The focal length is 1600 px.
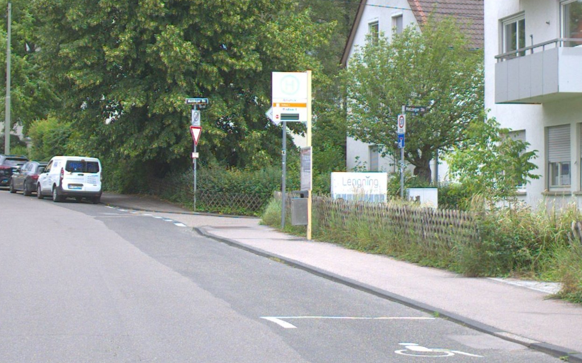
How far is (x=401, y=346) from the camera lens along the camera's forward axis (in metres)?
14.3

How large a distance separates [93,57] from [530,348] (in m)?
48.4

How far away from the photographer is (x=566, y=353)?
13.6 meters

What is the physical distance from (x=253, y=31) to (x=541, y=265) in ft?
132

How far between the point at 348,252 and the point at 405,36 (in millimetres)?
41821

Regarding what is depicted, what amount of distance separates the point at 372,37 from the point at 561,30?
119ft

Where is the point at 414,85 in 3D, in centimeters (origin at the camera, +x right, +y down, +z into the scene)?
(465, -359, 6017)

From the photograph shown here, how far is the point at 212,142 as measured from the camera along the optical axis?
59.4 m

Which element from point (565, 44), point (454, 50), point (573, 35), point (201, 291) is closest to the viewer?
point (201, 291)

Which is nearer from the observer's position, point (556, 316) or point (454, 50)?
point (556, 316)

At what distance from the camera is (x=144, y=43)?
5988 centimetres

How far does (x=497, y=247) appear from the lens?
21923mm

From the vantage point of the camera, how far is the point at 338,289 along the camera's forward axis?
69.5 feet

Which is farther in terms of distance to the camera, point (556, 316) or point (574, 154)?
point (574, 154)

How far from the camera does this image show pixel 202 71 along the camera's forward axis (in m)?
60.7

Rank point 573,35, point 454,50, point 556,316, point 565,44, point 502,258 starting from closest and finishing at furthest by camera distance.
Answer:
point 556,316
point 502,258
point 565,44
point 573,35
point 454,50

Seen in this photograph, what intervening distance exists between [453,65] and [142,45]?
11.7m

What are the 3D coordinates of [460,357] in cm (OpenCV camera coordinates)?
(145, 149, 1361)

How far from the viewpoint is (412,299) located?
19.1 m

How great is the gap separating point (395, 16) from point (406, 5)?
3.74 ft

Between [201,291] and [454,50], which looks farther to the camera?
[454,50]

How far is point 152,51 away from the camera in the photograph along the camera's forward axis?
6200 cm

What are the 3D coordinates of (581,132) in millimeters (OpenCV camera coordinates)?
(6635, -1099, 36487)
